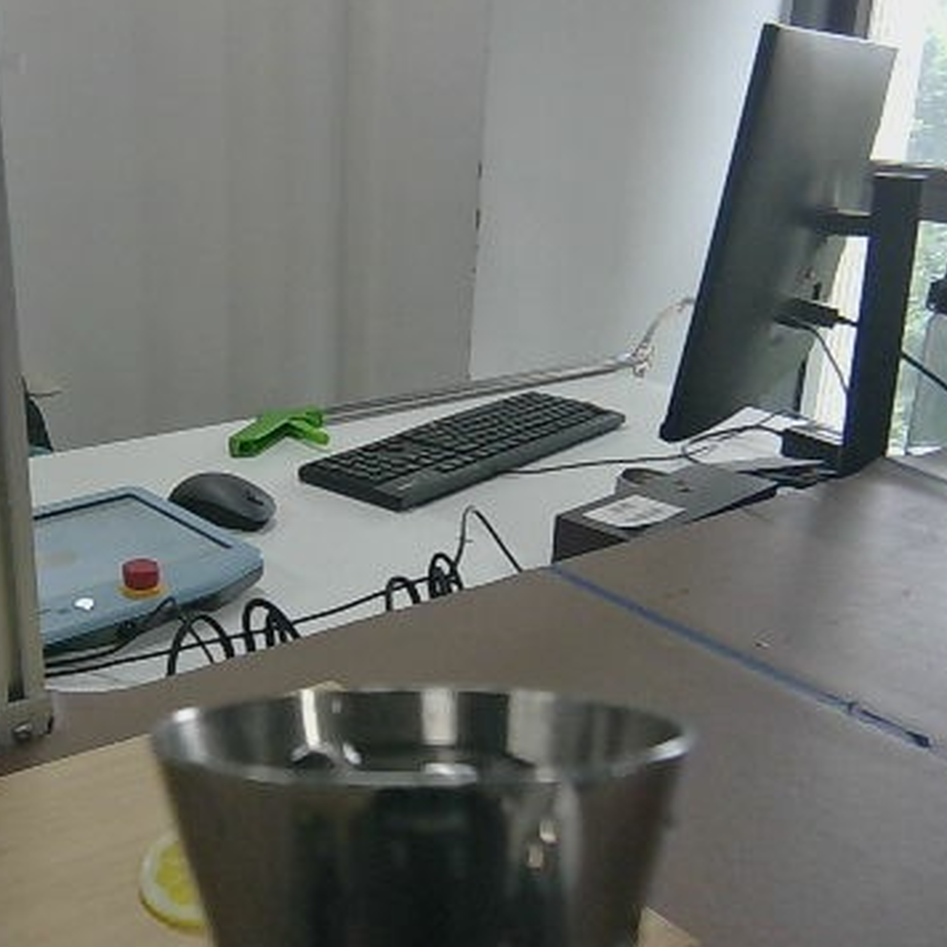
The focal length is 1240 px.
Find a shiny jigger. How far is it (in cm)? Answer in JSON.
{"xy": [421, 860], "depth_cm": 9.1}
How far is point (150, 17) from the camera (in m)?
2.599
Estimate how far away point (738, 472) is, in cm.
120.6
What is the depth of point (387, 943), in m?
0.093
